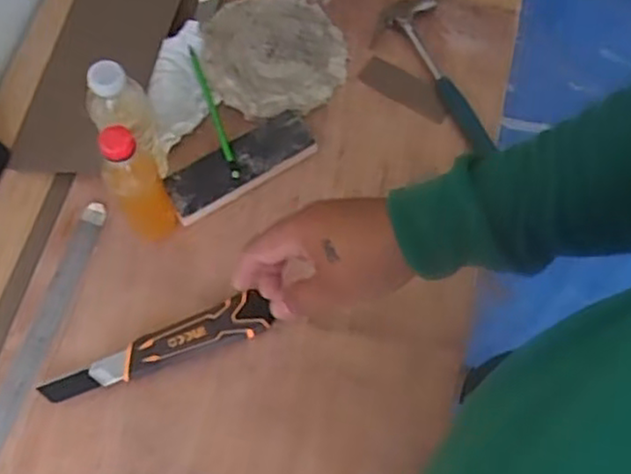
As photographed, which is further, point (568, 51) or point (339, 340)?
point (568, 51)

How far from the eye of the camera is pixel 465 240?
0.439 metres

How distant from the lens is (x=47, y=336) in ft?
2.392

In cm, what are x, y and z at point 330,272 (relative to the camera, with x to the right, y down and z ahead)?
(1.0, 2.3, 46.4)

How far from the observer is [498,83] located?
929 mm

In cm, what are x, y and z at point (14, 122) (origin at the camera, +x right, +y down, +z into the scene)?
(-35.6, -13.6, 82.5)

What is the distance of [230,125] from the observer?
2.732 ft

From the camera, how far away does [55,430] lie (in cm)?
69.0

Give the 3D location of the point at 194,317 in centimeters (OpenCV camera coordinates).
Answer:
(-12.4, 8.3, 72.6)

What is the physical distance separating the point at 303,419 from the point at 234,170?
0.283 m

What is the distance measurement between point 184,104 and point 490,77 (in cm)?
39.5

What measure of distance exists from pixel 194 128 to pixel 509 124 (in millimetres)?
962

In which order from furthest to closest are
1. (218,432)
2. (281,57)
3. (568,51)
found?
1. (568,51)
2. (281,57)
3. (218,432)

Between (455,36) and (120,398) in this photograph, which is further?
(455,36)

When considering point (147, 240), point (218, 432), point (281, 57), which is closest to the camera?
point (218, 432)

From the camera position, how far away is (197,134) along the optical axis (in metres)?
0.828

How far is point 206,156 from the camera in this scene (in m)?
0.808

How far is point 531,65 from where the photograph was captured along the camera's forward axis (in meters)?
1.610

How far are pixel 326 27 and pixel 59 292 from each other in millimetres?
460

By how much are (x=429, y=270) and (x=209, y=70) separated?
483mm

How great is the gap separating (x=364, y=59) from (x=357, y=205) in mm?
437

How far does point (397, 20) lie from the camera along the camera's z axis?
35.30 inches

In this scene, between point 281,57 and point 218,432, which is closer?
point 218,432
